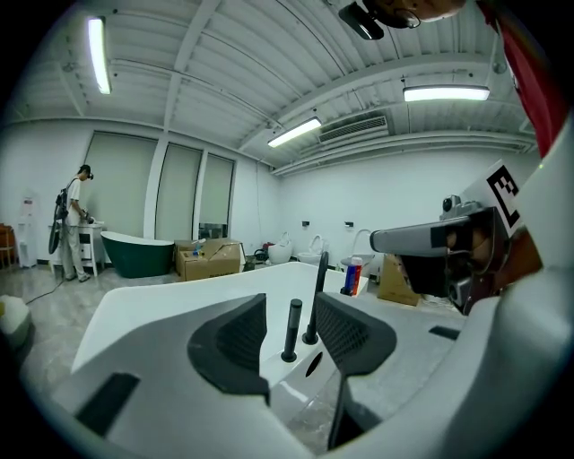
closer: point (x=339, y=143) or the black tap knob located at (x=291, y=329)	The black tap knob located at (x=291, y=329).
point (x=256, y=281) z-depth	1.0 metres.
distance camera to point (x=350, y=220)	2.9 metres.
point (x=391, y=163) depth estimate	2.3 metres.
farther of point (x=292, y=156) and point (x=381, y=185)	Point (x=292, y=156).
depth reading for point (x=168, y=238)	2.4 metres.
range point (x=381, y=185) to the black tap knob located at (x=291, y=329)	3.1 metres.
